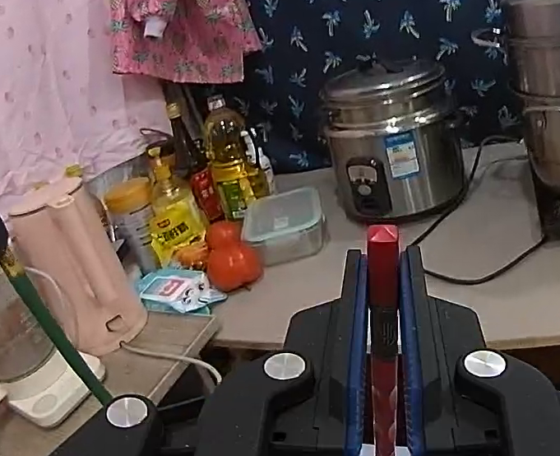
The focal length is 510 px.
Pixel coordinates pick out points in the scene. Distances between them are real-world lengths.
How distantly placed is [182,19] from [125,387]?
0.816m

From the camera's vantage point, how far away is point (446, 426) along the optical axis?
6.8 cm

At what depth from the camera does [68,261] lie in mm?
685

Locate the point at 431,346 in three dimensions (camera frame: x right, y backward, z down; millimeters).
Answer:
(25, -84, 21)

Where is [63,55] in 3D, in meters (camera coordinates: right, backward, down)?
(-0.482, -0.989, -0.343)

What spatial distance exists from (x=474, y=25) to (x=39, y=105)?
0.906 meters

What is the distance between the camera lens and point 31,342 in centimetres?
63.5

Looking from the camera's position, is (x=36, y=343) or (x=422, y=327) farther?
(x=36, y=343)

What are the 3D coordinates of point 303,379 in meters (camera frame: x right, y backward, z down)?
(0.003, -0.078, 0.024)

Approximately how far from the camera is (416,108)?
818 millimetres

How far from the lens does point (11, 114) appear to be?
86.5cm

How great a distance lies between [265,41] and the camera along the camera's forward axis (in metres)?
1.153

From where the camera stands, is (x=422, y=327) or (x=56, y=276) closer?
(x=422, y=327)

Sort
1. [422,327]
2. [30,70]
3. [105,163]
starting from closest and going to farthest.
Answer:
1. [422,327]
2. [30,70]
3. [105,163]

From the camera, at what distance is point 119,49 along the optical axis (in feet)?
3.281

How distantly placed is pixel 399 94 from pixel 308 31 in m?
0.383

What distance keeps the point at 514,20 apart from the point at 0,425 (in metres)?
0.954

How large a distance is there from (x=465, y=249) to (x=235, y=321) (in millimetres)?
375

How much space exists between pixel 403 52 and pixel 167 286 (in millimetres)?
676

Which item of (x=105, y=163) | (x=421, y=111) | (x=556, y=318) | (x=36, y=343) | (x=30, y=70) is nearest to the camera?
(x=556, y=318)

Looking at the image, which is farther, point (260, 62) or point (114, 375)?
point (260, 62)

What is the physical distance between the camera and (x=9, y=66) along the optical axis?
2.807 ft

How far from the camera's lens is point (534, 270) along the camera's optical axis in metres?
0.647
